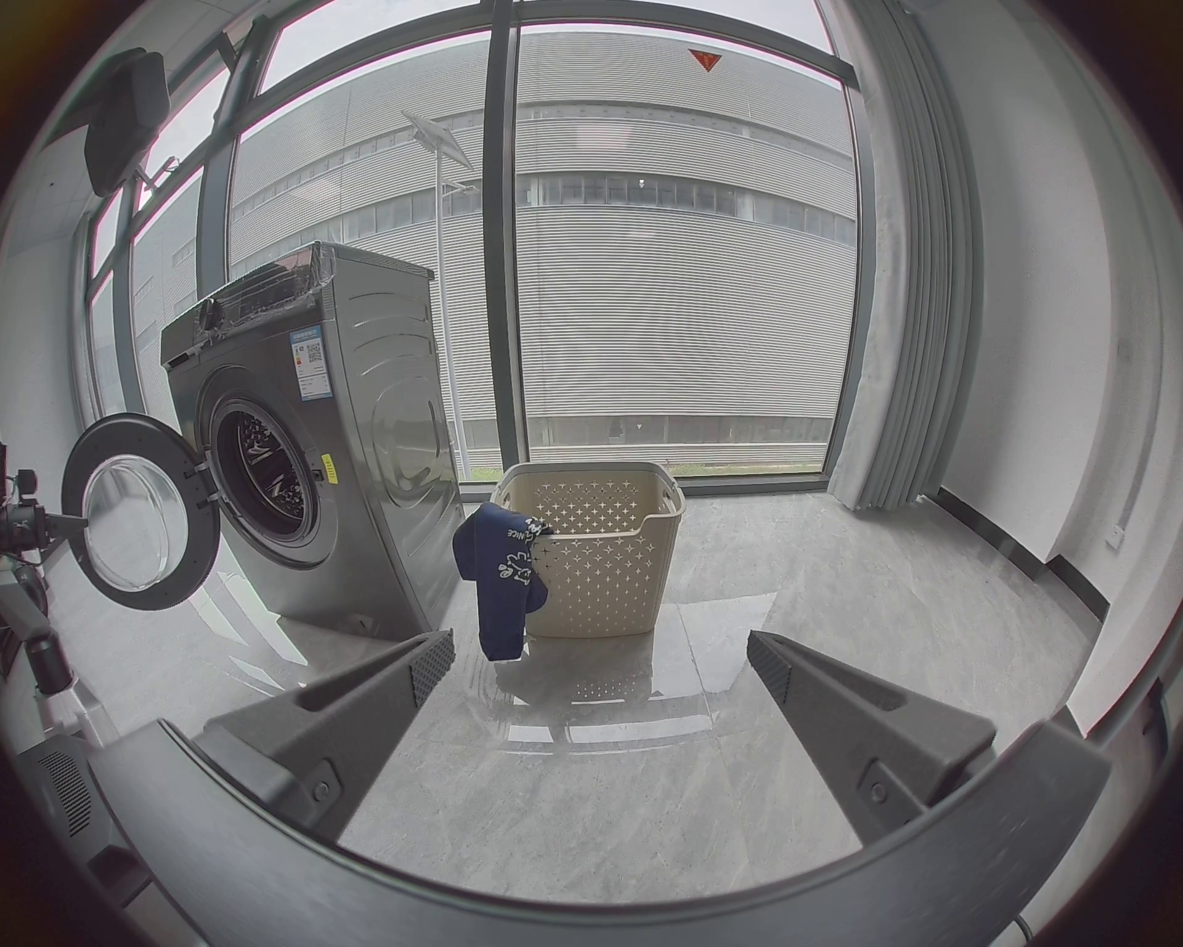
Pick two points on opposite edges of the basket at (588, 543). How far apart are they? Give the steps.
Physical span ≈ 41.7 cm
Endpoints: (588, 462), (588, 637)
Span in pixels = 637 - 462 = 175 px
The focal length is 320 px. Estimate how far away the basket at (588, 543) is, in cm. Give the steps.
Distance from the camera = focal length * physical span / span in pixels = 320 * 41.7 / 175 = 76.3 cm
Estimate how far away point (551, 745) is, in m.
0.479
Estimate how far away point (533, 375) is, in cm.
116.2
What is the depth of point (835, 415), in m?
1.278
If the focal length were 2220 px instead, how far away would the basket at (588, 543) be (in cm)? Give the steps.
Distance from the camera = focal length * physical span / span in pixels = 2220 * 41.7 / 175 = 529.0 cm
